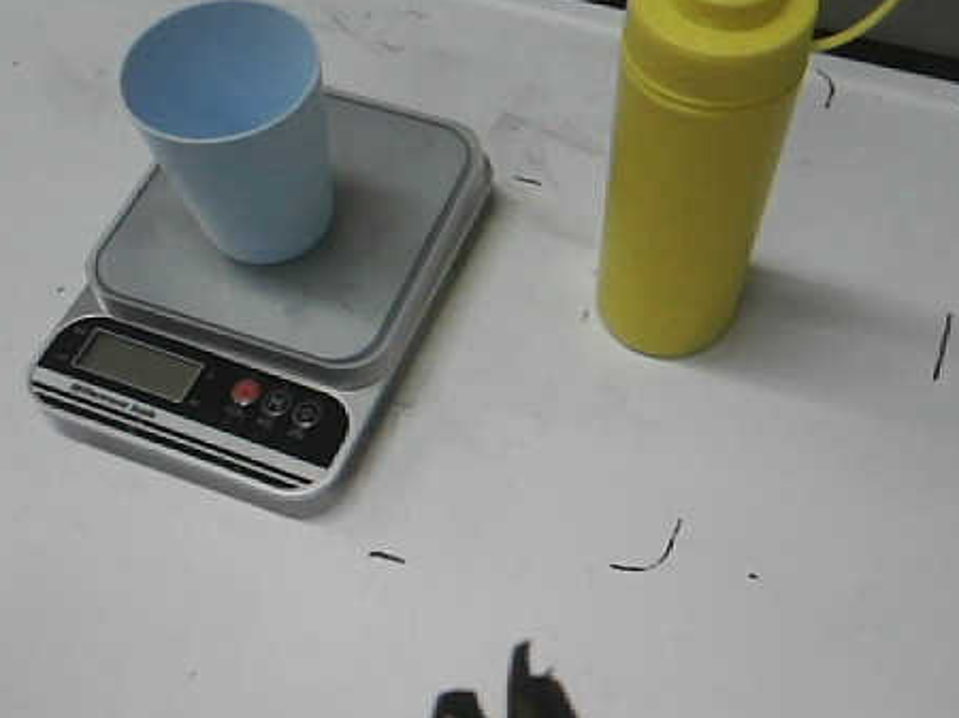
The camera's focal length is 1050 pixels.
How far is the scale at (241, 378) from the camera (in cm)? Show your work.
Real size ≈ 14.9 cm
Edge pixels: (124, 205), (409, 355)
Size in pixels = √((409 - 124)² + (355 - 205)²) = 322 px
Distance from the camera = focal length × real size / size in pixels = 1050 × 14.9 / 322 = 48.6 cm
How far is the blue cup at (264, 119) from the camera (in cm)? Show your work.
Real size ≈ 6.6 cm
Edge pixels: (165, 169), (320, 92)
Size in pixels = √((320 - 165)² + (169 - 92)²) = 173 px
Distance from the camera = focal length × real size / size in pixels = 1050 × 6.6 / 173 = 40.1 cm
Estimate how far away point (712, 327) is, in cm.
46.2
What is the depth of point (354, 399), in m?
0.443
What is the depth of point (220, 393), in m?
0.445
